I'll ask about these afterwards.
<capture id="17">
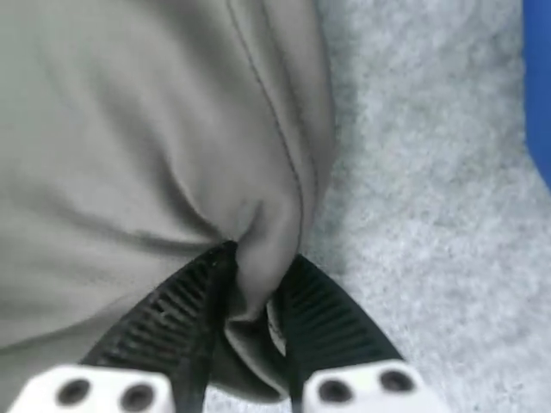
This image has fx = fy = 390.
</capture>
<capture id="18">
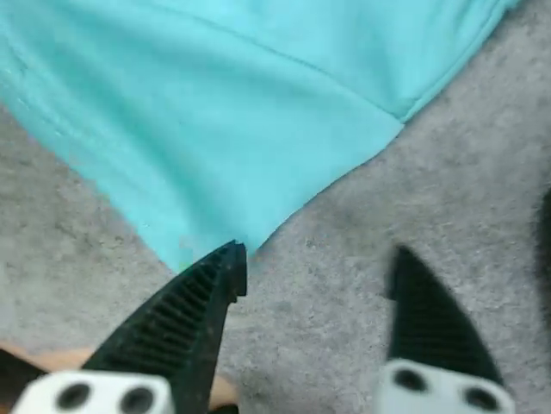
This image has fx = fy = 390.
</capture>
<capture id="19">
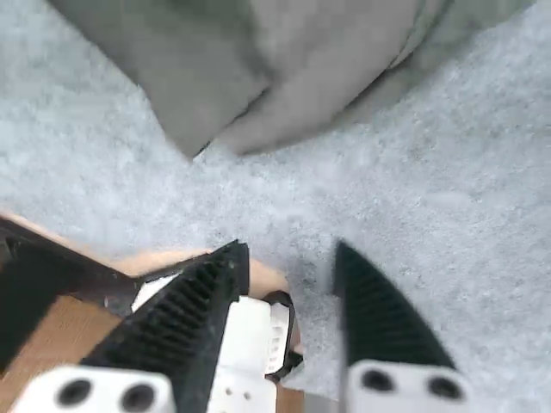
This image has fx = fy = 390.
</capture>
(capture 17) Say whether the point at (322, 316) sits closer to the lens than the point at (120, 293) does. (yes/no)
Yes
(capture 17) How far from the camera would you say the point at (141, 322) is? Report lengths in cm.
9.3 centimetres
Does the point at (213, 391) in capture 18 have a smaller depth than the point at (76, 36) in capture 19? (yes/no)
No
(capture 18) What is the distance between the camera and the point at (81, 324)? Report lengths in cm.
18.8 centimetres
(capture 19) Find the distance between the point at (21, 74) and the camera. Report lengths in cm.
17.5 centimetres
